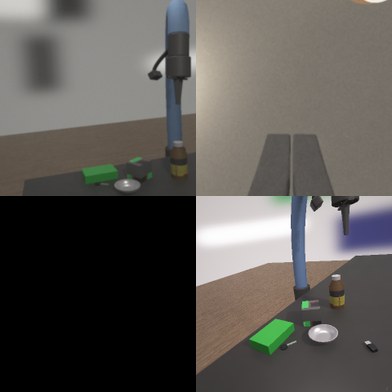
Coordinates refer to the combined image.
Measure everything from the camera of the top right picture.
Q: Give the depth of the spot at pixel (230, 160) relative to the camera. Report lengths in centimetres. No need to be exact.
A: 47 cm.
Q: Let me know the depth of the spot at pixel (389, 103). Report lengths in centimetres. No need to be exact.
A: 40 cm.
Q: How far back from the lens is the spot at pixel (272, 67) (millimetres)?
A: 384 mm.
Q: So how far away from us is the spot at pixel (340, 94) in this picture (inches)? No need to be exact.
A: 16 in.
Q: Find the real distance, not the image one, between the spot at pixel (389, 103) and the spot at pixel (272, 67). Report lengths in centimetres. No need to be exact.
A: 15 cm.
